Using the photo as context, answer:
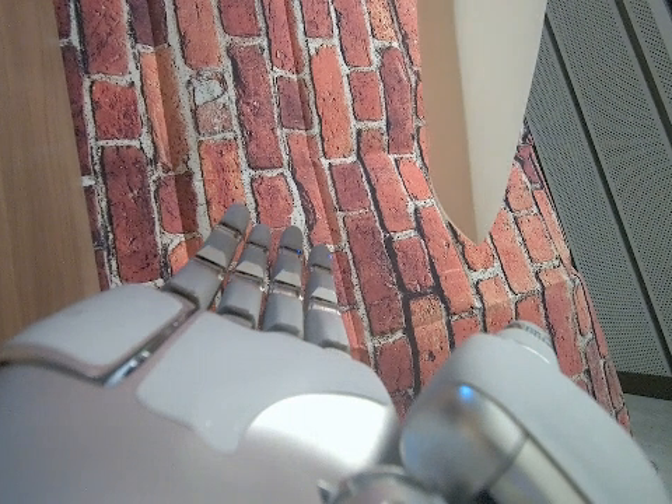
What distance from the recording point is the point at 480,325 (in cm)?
55.0

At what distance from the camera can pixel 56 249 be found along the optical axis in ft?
0.974

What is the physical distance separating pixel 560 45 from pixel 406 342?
1.345m

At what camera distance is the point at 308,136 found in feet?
1.767

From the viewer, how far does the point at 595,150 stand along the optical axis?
1237mm

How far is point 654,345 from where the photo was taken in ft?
3.897

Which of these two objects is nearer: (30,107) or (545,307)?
(30,107)

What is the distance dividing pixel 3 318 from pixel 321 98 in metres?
0.501

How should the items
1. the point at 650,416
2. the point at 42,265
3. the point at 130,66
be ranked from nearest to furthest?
the point at 42,265 < the point at 130,66 < the point at 650,416

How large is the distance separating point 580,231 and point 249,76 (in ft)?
4.606

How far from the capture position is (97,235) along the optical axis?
398 mm

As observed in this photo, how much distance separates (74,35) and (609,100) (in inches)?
59.86

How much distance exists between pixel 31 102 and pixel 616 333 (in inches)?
69.72

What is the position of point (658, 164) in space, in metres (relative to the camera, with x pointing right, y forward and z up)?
(1.024, 1.092, 0.256)

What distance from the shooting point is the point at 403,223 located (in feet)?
1.814

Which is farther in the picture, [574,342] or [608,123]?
[608,123]

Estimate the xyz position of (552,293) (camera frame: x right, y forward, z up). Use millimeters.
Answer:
(395, 605, -71)

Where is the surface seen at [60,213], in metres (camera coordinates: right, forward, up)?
(-0.304, 0.322, 0.039)

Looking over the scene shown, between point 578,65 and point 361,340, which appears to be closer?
point 361,340

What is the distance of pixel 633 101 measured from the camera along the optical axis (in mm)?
1116

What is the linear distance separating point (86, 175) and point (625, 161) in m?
1.545

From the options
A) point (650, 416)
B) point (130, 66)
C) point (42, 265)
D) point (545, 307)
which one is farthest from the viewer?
point (650, 416)

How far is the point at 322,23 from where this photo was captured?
0.568 m
